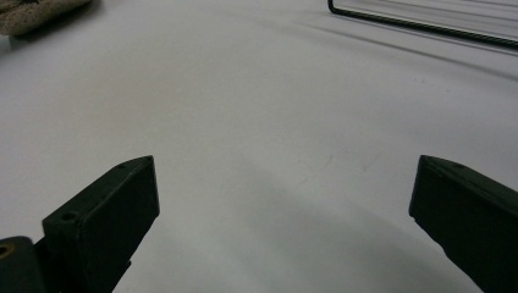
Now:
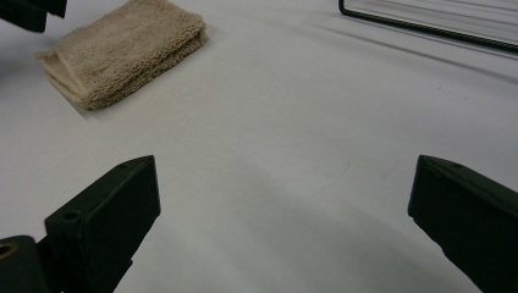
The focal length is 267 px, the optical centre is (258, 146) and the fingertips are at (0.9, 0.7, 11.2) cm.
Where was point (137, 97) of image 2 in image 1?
[130, 97]
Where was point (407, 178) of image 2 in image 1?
[391, 170]
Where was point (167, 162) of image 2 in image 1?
[160, 159]
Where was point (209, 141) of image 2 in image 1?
[199, 137]
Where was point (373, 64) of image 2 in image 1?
[360, 60]
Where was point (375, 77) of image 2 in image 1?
[362, 73]
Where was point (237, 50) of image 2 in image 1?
[228, 50]
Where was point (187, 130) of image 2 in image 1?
[178, 127]
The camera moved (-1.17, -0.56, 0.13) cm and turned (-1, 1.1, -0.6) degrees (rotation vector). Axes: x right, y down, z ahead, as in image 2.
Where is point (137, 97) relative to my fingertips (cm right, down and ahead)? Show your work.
Same point in image 1: (130, 97)
Lens distortion: small
With the camera's turn undone = (130, 97) rotated by (1, -1.1, 0.6) degrees = (124, 90)
Shift in x = 124 - 137 = -13 px
Pixels from centre = 124 - 258 = -134 px
Depth = (focal length * move right - pixels from centre * move ahead) / shift = (267 * (-1.17) - (-134) * 0.13) / (-13) = (-312.39 - (-17.42)) / (-13) = -294.97 / (-13) = 22.7 cm
Right of the camera = (x - centre x) * depth / focal length = (137 - 258) * 22.7 / 267 = -10.3 cm
Down from the camera = (y - centre y) * depth / focal length = (97 - 146) * 22.7 / 267 = -4.2 cm
Offset = (right, down, depth) - fingertips = (-10.3, -4.2, 22.7) - (0.9, 0.7, 11.2) = (-11.2, -4.9, 11.5) cm
Between the fingers? no
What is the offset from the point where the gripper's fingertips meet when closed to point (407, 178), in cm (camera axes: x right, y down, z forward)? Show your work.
Same point in image 1: (391, 170)
Lens distortion: small
With the camera's turn undone = (391, 170) rotated by (1, -1.1, 0.6) degrees = (384, 166)
Shift in x = 384 - 407 = -23 px
Pixels from centre = 384 - 258 = 126 px
Depth = (focal length * move right - pixels from centre * move ahead) / shift = (267 * (-1.17) - 126 * 0.13) / (-23) = (-312.39 - 16.38) / (-23) = -328.77 / (-23) = 14.3 cm
Right of the camera = (x - centre x) * depth / focal length = (407 - 258) * 14.3 / 267 = 8.0 cm
Down from the camera = (y - centre y) * depth / focal length = (178 - 146) * 14.3 / 267 = 1.7 cm
Offset = (right, down, depth) - fingertips = (8.0, 1.7, 14.3) - (0.9, 0.7, 11.2) = (7.1, 1.0, 3.1) cm
Between the fingers? no
